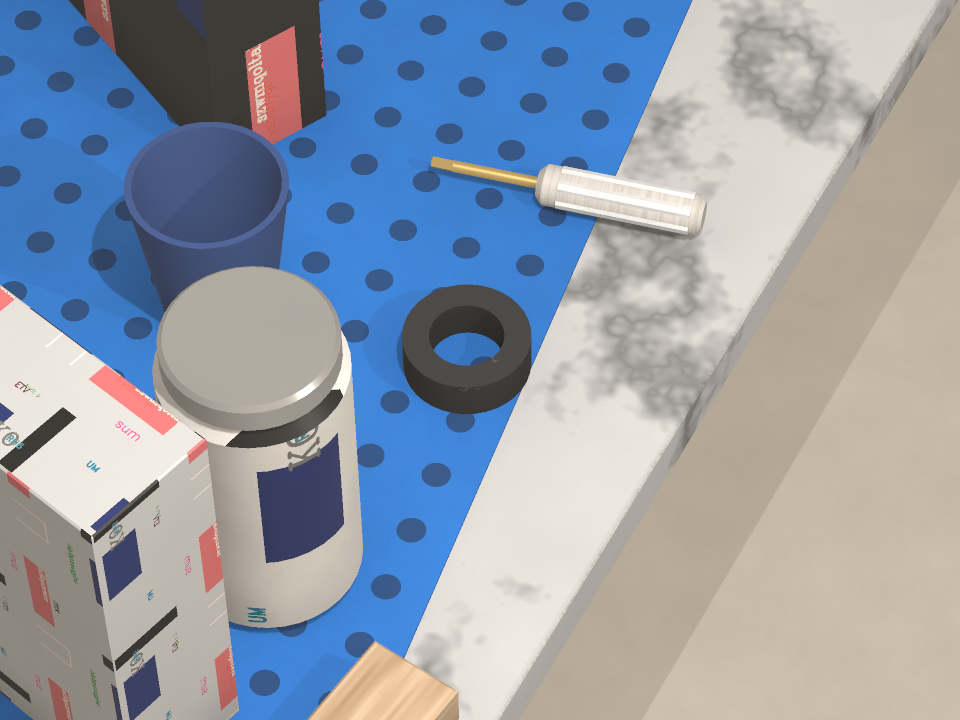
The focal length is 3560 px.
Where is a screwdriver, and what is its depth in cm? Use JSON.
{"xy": [601, 195], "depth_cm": 155.6}
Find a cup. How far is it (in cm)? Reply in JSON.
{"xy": [206, 203], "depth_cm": 153.0}
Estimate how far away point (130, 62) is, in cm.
161.9
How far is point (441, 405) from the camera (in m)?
1.51
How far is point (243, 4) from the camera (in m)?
1.52
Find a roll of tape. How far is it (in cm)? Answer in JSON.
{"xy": [469, 380], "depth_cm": 149.5}
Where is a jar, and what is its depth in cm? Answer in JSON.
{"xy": [269, 436], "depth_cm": 133.8}
